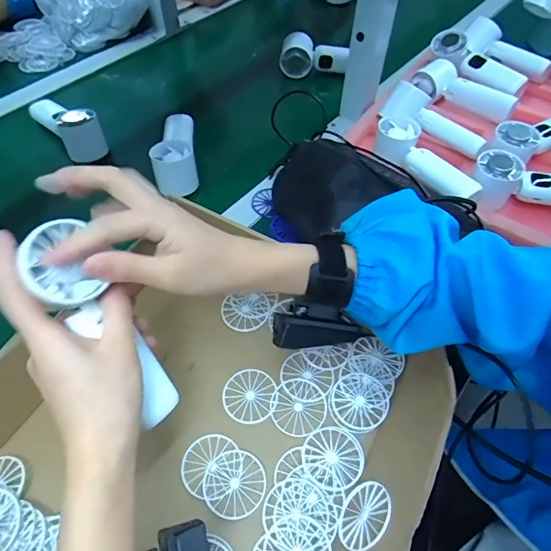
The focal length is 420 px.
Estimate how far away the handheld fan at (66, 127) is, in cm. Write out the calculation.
Edges: (43, 99), (99, 160)
True size ≈ 11.9 cm
Size in the image = √((99 - 43)² + (160 - 99)²) = 83 px
Depth = focal length · true size / size in the image = 420 · 11.9 / 83 = 60.2 cm
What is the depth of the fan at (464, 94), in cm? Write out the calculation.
Edges: (420, 68), (510, 117)
True size ≈ 15.2 cm
Size in the image = √((510 - 420)² + (117 - 68)²) = 102 px
Depth = focal length · true size / size in the image = 420 · 15.2 / 102 = 62.6 cm
